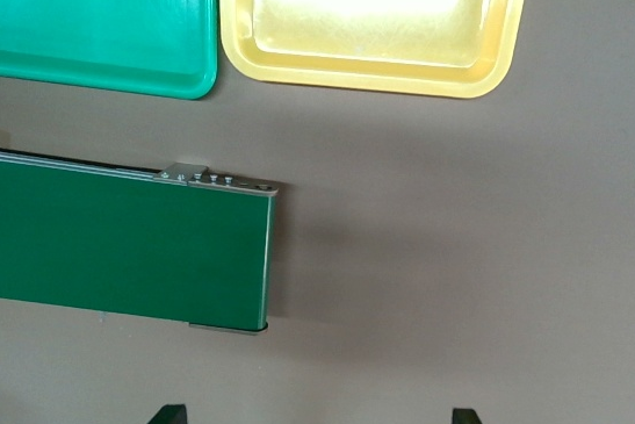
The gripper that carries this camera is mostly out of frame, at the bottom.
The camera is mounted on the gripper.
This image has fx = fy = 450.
gripper advance to level with the shallow green plastic tray near (x=135, y=33): 295 millimeters
fingertip-to-yellow tray near (x=401, y=33) displacement: right by 59 millimeters / up by 239 millimeters / forward by 290 millimeters
fingertip line-up move for the shallow green plastic tray near (x=135, y=33): left by 196 millimeters / up by 241 millimeters
